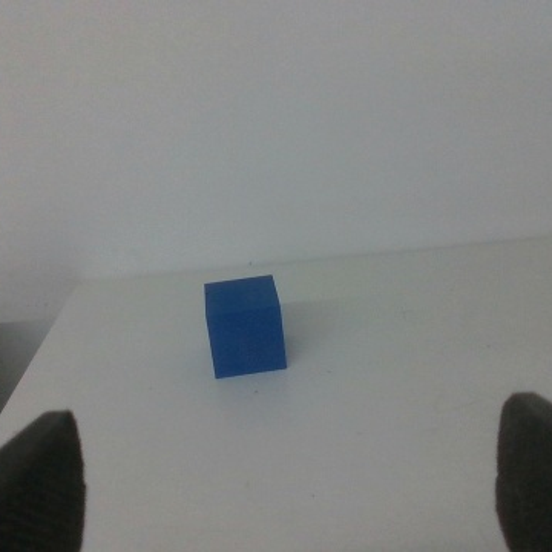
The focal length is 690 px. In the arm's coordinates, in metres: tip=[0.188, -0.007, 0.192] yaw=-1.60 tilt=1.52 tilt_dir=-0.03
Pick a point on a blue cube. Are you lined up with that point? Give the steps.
Blue cube: pixel (243, 299)
Going straight down, the gripper lands: below the picture
Error right in the picture ~ -0.034 m
Error up in the picture ~ 0.340 m
Picture right, in the arm's axes = (cos(yaw), sin(yaw)) = (cos(-1.60), sin(-1.60)) = (-0.029, -1.000)
Picture up, in the arm's axes = (-sin(yaw), cos(yaw)) = (1.000, -0.029)
Move = error right * picture right + error up * picture up = -0.034 * (-0.029, -1.000) + 0.340 * (1.000, -0.029) = (0.341, 0.024) m
Goal = tip + move = (0.188, -0.007) + (0.341, 0.024) = (0.529, 0.017) m
Distance to move = sqrt(0.341**2 + 0.024**2) = 0.342 m
Lined up (within 0.02 m)? 0.342 >= 0.02, so no
